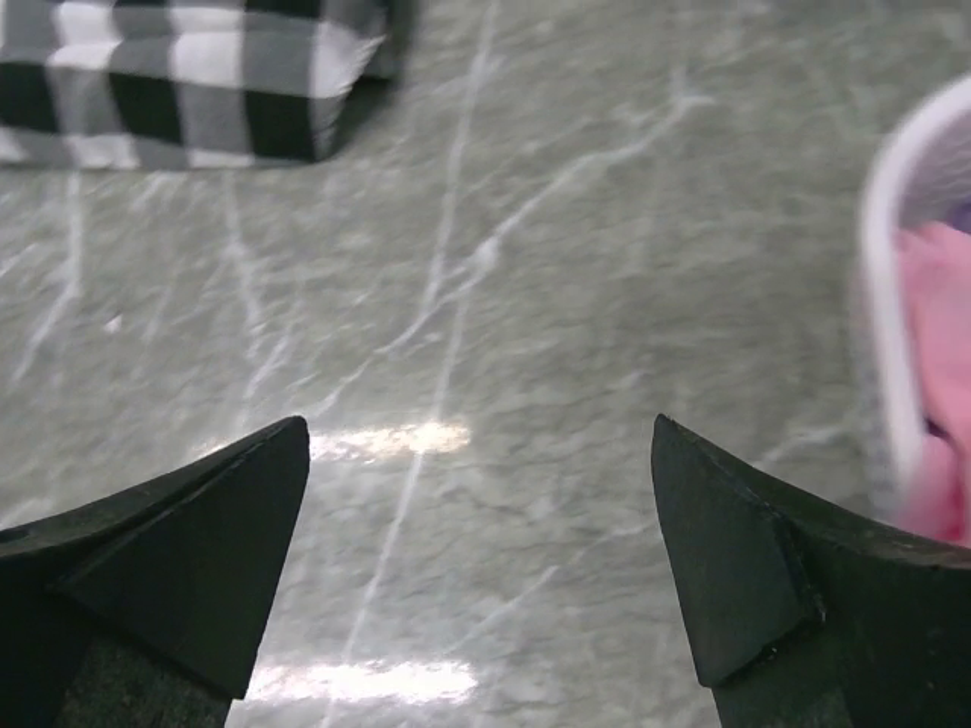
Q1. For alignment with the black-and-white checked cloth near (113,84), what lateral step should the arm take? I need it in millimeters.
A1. 218 mm to the left

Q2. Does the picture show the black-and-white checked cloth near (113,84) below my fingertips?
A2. no

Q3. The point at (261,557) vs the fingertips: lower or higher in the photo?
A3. lower

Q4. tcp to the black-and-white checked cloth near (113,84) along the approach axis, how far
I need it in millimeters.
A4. 255 mm

